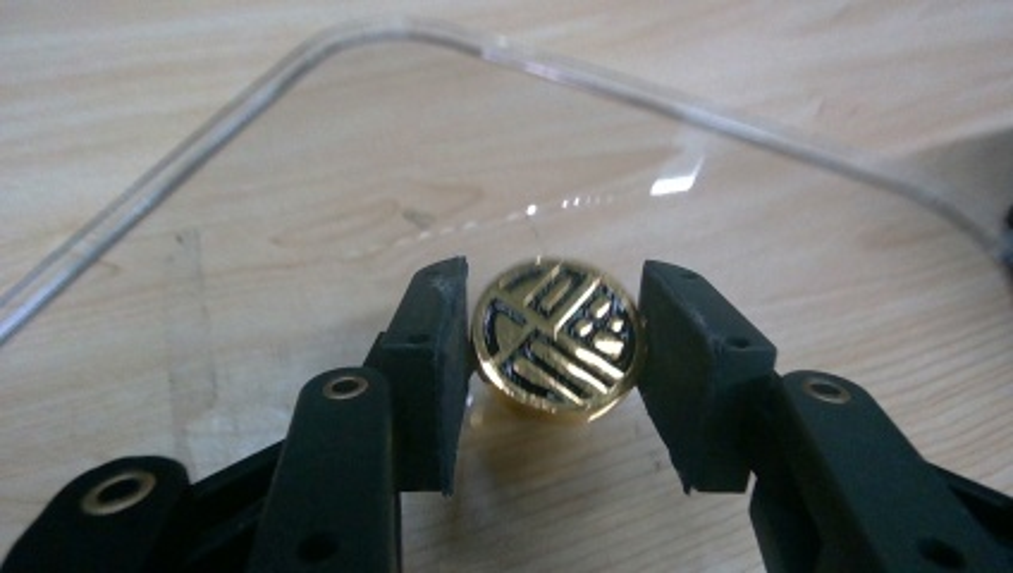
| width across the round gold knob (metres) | 0.03 |
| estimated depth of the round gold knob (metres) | 0.09 |
